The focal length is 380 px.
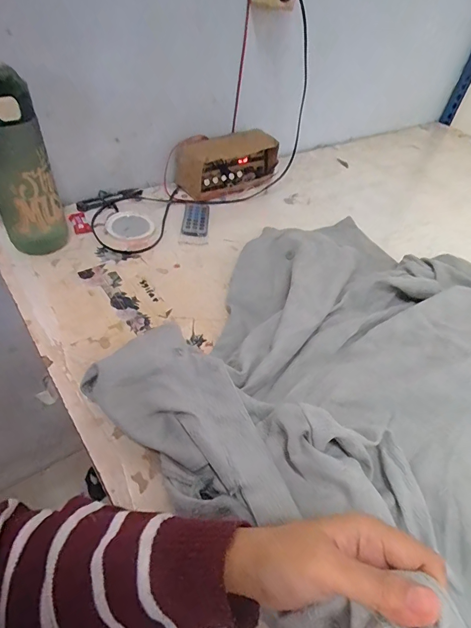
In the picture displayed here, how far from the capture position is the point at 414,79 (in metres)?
0.942

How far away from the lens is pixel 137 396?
0.353m

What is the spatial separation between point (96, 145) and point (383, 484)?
608 mm

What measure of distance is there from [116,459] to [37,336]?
0.607ft

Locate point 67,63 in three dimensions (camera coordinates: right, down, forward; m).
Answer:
(-0.179, -0.267, 0.401)

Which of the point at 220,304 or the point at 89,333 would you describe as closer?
the point at 89,333

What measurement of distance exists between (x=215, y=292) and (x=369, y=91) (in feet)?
2.389

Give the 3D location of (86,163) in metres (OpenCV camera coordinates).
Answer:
(-0.250, -0.253, 0.630)

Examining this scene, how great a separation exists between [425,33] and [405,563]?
3.558 feet

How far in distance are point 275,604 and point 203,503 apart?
3.77 inches

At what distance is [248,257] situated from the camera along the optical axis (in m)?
0.520

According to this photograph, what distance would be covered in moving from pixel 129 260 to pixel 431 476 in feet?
1.466

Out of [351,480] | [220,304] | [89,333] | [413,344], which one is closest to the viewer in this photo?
[351,480]

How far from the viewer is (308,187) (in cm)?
73.4

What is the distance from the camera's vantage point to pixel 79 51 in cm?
39.6

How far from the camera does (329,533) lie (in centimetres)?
21.2

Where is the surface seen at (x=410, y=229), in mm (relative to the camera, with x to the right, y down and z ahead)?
(315, -153, 677)

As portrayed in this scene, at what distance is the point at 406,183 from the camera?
31.36 inches

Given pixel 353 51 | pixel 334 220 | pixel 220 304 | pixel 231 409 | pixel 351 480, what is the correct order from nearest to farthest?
pixel 351 480, pixel 231 409, pixel 220 304, pixel 334 220, pixel 353 51

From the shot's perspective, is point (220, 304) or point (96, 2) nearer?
point (96, 2)

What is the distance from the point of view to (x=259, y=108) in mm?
708

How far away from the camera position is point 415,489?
31.1cm

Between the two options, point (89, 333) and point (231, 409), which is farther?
point (89, 333)
